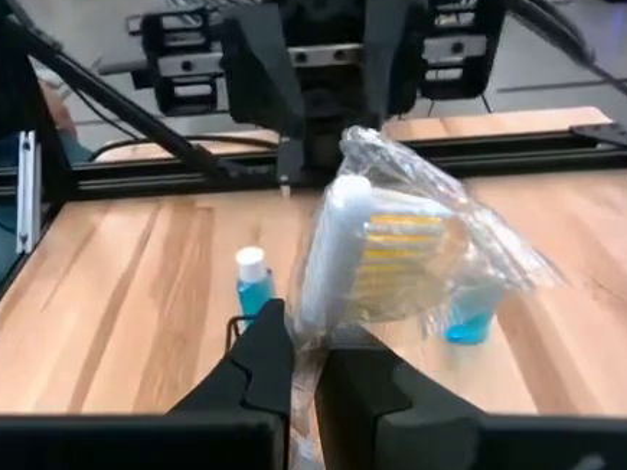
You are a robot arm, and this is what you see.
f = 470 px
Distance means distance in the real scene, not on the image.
The spot at (x=228, y=46) and the spot at (x=508, y=49) sit about 394.5 cm from each other.
The estimated depth of the spot at (x=228, y=46) from the camera is 22.7 cm.
In this image, the depth of the spot at (x=255, y=270) is roughly 37.0 cm.
The distance from the camera to the spot at (x=558, y=260) comes out to 49.3 cm.
Relative to the camera, the spot at (x=521, y=219) sits at a depth of 54.5 cm.
The distance from the camera to the spot at (x=508, y=49) is 366.1 cm.
In the depth comparison of the spot at (x=244, y=22) and the spot at (x=192, y=317), the closer one is the spot at (x=244, y=22).
